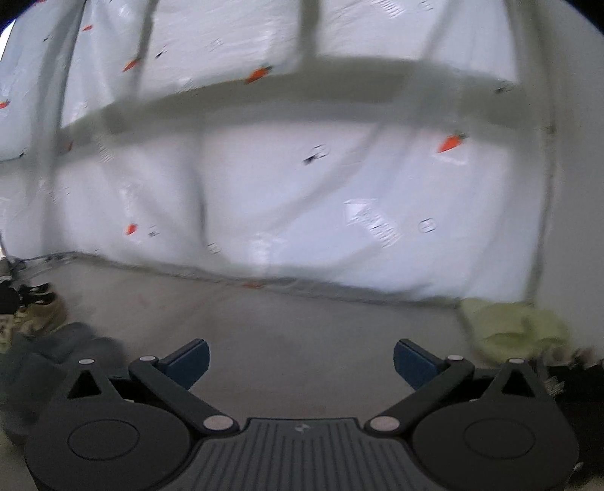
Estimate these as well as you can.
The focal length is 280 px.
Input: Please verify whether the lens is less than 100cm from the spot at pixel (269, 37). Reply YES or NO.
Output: YES.
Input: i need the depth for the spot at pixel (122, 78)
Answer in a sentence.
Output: The range from the camera to the spot at pixel (122, 78) is 59.9cm.
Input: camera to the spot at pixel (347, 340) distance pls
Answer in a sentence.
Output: The distance between the lens and the spot at pixel (347, 340) is 50.9cm.
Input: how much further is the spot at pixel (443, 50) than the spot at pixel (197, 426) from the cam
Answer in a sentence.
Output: The additional distance from the camera to the spot at pixel (443, 50), beyond the spot at pixel (197, 426), is 36.0cm.
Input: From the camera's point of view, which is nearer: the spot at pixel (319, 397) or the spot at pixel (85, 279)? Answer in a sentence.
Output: In the depth comparison of the spot at pixel (319, 397) and the spot at pixel (85, 279), the closer one is the spot at pixel (319, 397).
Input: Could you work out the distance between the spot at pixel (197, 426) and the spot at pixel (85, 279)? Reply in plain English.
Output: Straight-line distance, the spot at pixel (197, 426) to the spot at pixel (85, 279): 93.2cm.
